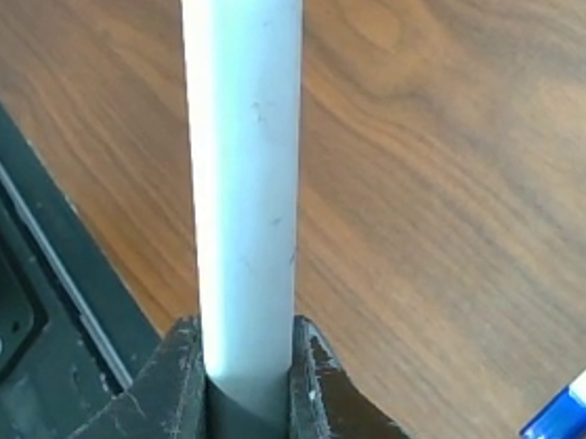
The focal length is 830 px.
Q: Is the gap between the camera and pixel (248,383) smaller than 20 cm?
A: Yes
Q: How long would a straight line from pixel (139,1) to pixel (271,194) be? In cm, please.
A: About 40.0 cm
Q: Work out which of pixel (484,7) and pixel (93,158) is closer to the camera.
A: Pixel (484,7)
Q: In terms of distance to the camera, which is greater: pixel (271,194) or pixel (139,1)?
A: Pixel (139,1)
Q: Looking at this photo, what's the depth of pixel (185,374)? In cm, please.
A: About 11.2 cm
Q: distance camera pixel (114,223)
In cm, please.
A: About 43.0 cm
Q: How far is pixel (93,158) located from pixel (185,374)? In cm, please.
A: About 36.0 cm
